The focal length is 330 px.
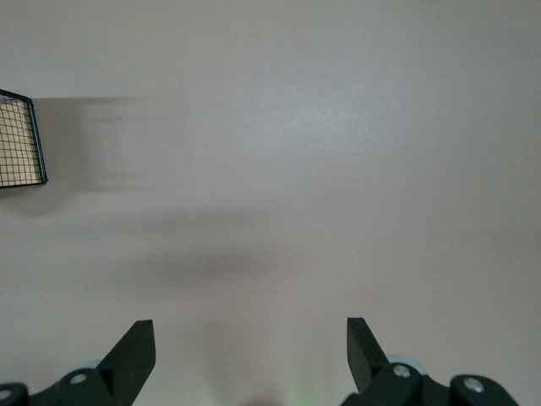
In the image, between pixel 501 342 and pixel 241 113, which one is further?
pixel 501 342

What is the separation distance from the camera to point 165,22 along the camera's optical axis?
0.579 meters

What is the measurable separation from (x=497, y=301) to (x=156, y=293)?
0.692 metres

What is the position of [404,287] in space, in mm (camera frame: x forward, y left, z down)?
(656, -266, 167)

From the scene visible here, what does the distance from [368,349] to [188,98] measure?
1.873ft

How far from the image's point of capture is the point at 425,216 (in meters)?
0.637

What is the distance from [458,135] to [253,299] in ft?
1.666

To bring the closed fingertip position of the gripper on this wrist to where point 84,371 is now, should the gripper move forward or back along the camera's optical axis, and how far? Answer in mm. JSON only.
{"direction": "back", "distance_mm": 57}

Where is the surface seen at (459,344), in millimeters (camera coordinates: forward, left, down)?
(676, -390, 293)

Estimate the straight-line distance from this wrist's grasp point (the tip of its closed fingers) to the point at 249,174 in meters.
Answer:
0.471

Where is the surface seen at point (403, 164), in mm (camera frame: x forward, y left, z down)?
(622, -250, -76)

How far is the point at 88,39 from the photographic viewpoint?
22.84 inches

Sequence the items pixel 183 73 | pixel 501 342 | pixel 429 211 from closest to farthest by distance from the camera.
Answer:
pixel 183 73 → pixel 429 211 → pixel 501 342

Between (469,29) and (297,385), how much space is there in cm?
76.8

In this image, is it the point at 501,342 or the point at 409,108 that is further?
the point at 501,342

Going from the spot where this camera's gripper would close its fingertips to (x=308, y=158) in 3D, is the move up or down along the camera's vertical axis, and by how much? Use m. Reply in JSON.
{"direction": "up", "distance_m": 0.146}

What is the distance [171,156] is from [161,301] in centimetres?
28.9

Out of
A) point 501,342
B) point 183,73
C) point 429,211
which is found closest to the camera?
point 183,73

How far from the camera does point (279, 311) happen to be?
2.162 ft

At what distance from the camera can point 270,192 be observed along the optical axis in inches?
24.59

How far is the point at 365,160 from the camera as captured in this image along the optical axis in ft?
2.032

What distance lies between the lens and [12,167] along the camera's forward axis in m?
0.581

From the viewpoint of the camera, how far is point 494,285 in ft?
2.162

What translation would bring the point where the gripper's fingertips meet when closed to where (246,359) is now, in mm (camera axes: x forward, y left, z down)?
(509, 43, 260)

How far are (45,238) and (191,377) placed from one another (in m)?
0.403

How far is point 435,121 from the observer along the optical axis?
24.05 inches

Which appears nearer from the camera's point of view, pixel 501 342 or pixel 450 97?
pixel 450 97
